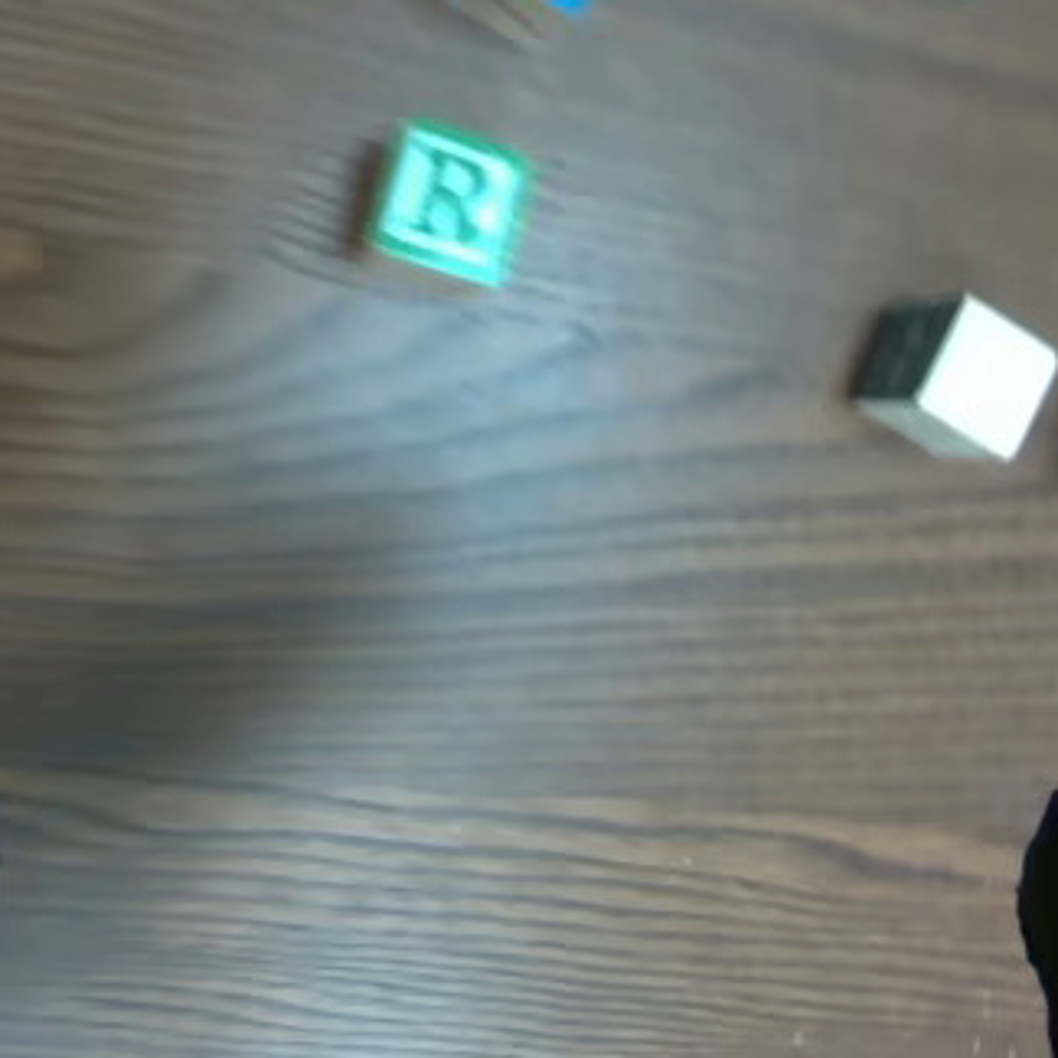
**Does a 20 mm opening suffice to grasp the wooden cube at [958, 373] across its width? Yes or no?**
no

